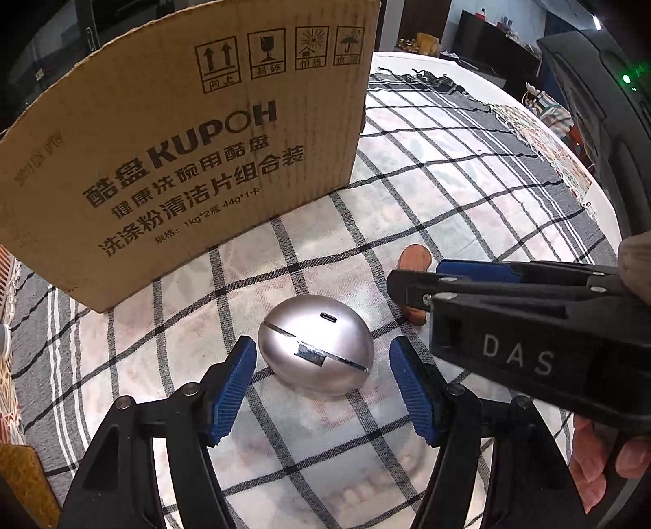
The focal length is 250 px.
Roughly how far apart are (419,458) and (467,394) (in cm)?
8.6

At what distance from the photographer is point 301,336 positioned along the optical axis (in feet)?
0.39

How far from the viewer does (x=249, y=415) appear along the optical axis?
0.12 metres

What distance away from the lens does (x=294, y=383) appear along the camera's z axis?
119 millimetres

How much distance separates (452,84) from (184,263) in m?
0.58

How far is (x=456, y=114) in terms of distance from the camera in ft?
0.96

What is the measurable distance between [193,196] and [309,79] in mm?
87

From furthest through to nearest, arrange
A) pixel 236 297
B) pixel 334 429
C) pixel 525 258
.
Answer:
pixel 525 258
pixel 236 297
pixel 334 429

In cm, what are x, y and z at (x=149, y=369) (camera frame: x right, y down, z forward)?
(-11.6, 6.2, 13.0)

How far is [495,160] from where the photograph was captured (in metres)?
0.25

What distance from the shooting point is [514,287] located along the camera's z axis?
6.4 cm

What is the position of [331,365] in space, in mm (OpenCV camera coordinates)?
(4, 42, 114)

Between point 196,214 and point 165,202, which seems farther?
point 196,214

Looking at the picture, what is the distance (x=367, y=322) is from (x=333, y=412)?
5.9 centimetres

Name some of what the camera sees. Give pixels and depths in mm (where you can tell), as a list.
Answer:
- silver egg-shaped case [315,346]: 116 mm
- woven mat [25,484]
- cardboard box [183,147]: 91 mm

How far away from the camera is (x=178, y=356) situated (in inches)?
5.35

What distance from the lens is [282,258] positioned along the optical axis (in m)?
0.17

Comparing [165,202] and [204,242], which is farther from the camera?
[204,242]
